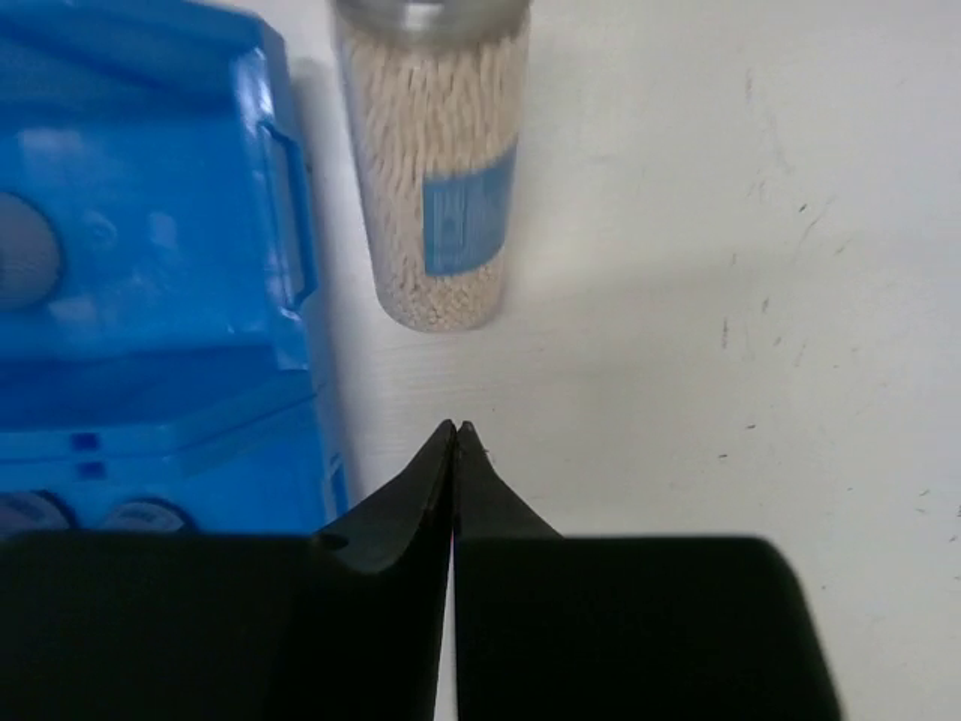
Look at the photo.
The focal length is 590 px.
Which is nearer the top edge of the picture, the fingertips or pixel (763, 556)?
the fingertips
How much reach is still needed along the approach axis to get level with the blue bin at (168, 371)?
8.6 cm
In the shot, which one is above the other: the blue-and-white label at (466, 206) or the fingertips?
the blue-and-white label at (466, 206)
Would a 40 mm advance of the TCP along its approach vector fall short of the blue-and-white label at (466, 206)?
yes
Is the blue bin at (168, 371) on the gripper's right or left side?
left
